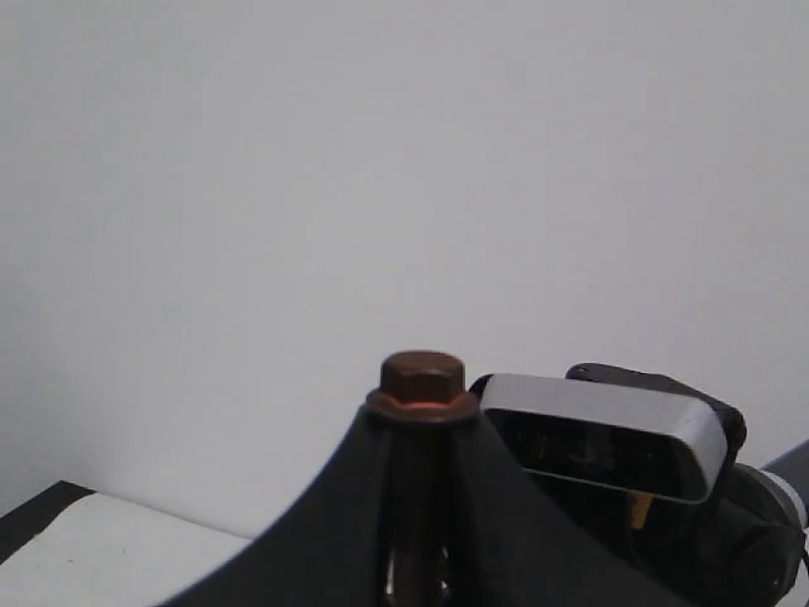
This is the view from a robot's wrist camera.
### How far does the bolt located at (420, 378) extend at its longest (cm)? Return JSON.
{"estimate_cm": 1.5}

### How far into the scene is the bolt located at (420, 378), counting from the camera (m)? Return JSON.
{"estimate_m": 0.108}

